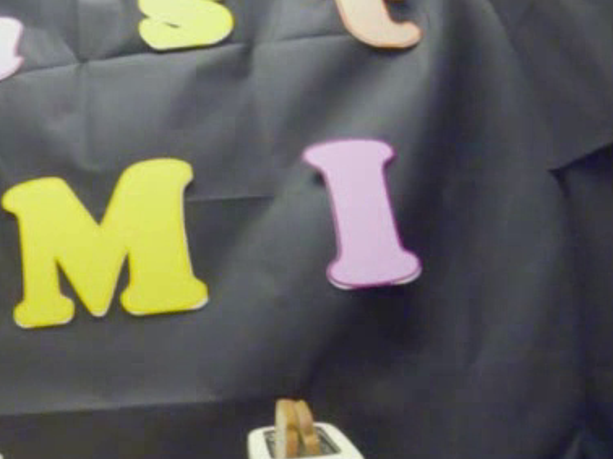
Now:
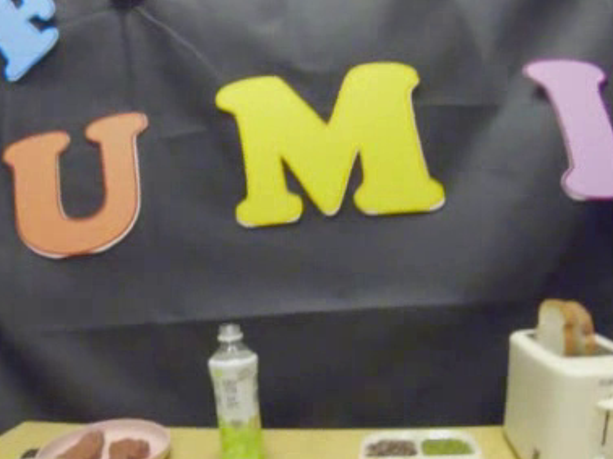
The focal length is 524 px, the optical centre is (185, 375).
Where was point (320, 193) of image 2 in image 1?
[89, 295]
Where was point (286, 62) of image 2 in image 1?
[69, 161]
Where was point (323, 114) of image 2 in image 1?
[97, 215]
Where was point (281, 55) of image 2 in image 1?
[66, 154]
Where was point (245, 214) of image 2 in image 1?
[22, 316]
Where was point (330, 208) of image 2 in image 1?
[98, 309]
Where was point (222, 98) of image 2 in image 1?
[8, 199]
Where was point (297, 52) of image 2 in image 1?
[81, 150]
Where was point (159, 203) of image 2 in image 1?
out of view
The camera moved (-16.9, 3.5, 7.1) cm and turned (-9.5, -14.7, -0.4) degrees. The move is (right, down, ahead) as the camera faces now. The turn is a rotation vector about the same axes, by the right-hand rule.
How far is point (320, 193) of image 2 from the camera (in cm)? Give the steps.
In image 1: (89, 295)
Lens distortion: too large to triangulate
Depth: about 80.6 cm
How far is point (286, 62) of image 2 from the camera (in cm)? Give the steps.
In image 1: (69, 161)
Lens distortion: too large to triangulate
Depth: about 74.9 cm
